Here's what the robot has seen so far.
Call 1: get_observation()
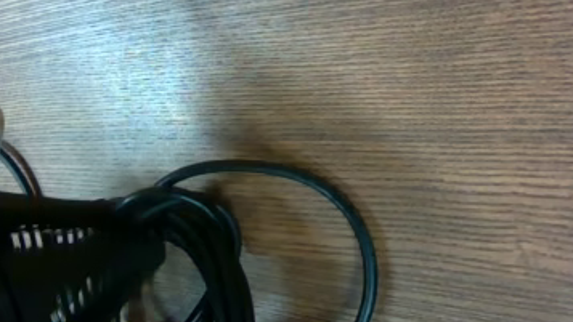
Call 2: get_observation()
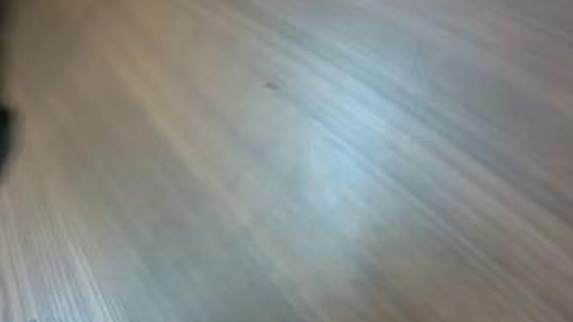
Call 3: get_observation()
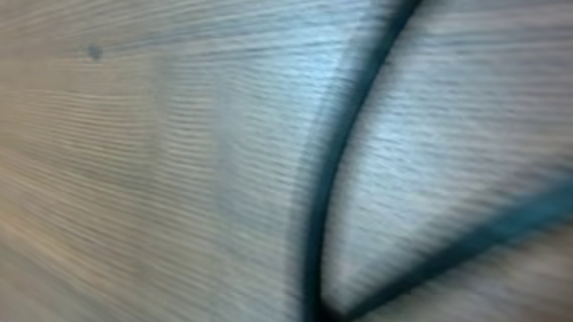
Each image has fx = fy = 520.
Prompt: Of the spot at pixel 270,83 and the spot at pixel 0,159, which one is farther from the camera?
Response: the spot at pixel 0,159

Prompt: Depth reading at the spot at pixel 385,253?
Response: 128 mm

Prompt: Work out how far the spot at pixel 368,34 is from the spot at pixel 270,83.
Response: 32 mm

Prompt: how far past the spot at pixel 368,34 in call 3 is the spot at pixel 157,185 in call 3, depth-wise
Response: 50 mm

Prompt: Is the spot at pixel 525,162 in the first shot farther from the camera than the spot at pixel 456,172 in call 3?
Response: yep

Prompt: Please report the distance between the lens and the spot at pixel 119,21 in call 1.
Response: 252 mm

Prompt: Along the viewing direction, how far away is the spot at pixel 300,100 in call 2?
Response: 433 mm

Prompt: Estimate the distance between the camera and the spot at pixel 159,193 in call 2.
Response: 460 mm

